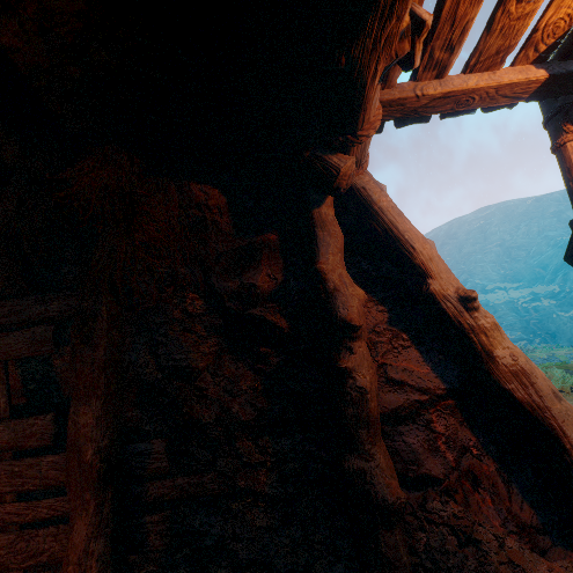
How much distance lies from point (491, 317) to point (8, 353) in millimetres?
3921

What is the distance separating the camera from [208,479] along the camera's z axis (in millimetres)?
2644

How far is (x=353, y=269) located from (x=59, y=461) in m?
2.91

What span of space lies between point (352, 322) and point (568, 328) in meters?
49.2

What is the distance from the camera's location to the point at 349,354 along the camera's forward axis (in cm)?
294

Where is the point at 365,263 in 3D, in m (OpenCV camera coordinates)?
(0.77, -0.22, 3.67)

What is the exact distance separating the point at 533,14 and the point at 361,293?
2416 mm

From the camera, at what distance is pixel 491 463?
9.78ft

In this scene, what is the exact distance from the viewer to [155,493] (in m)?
2.62

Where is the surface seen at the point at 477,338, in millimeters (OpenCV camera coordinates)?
(1530, 424, 2984)

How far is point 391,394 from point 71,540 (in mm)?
2534

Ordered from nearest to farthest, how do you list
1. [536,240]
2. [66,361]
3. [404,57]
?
1. [404,57]
2. [66,361]
3. [536,240]

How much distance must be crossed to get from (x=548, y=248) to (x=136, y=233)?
78.3m

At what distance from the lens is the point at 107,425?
2541mm

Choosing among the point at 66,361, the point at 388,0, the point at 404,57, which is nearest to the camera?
the point at 388,0

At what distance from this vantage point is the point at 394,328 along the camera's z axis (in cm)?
330

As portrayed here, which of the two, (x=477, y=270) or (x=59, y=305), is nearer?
(x=59, y=305)

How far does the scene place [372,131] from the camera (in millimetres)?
2931

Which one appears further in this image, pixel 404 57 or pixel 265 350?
pixel 265 350

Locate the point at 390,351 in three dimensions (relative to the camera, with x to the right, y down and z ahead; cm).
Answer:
(91, 57, 322)

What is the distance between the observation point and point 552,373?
19.4 ft

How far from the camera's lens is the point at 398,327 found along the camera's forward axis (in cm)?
331
